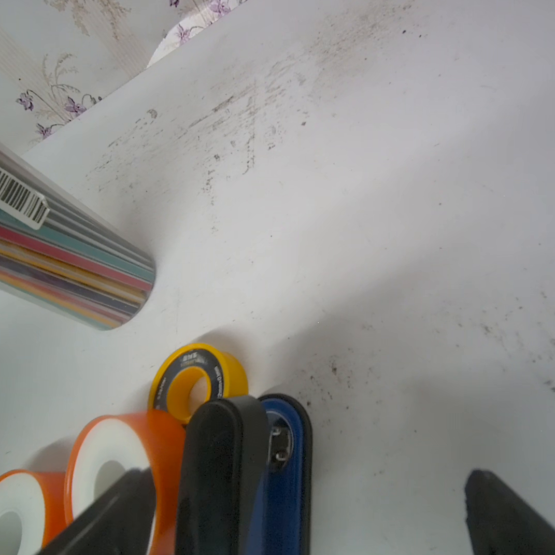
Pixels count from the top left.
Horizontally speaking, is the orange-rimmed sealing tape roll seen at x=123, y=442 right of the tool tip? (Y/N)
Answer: N
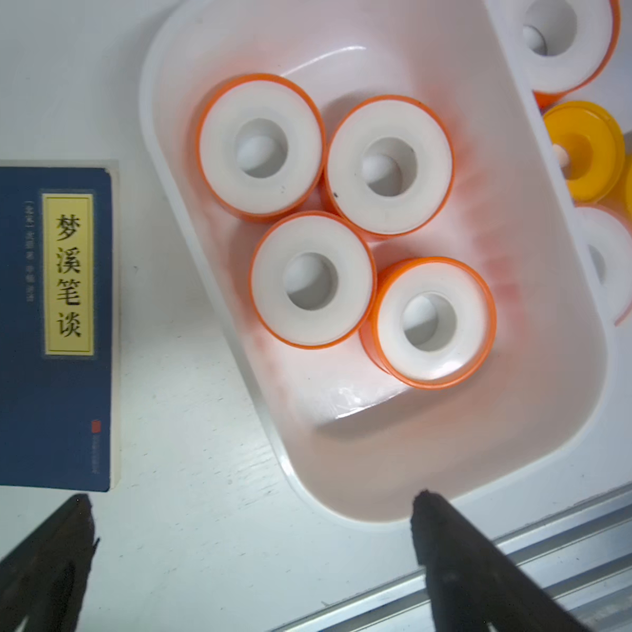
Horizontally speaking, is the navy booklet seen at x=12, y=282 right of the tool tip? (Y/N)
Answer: N
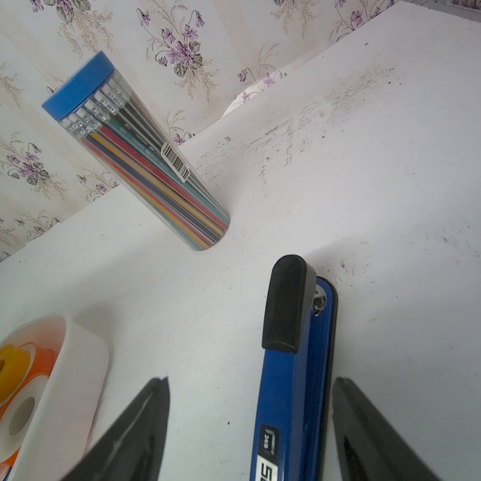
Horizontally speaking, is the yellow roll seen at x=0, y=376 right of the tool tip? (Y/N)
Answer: N
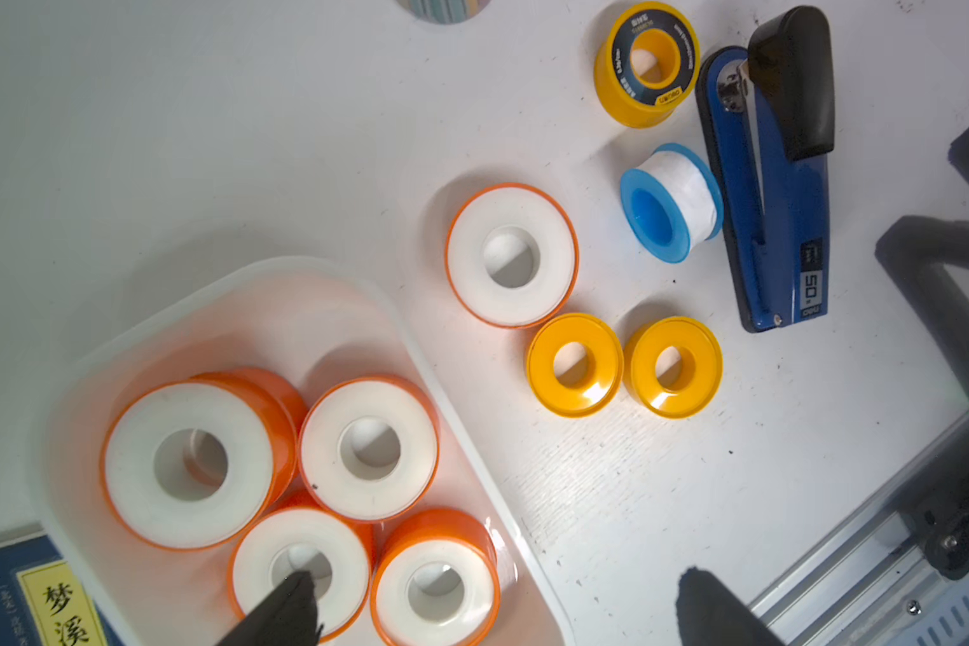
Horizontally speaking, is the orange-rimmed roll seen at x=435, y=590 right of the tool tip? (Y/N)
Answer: N
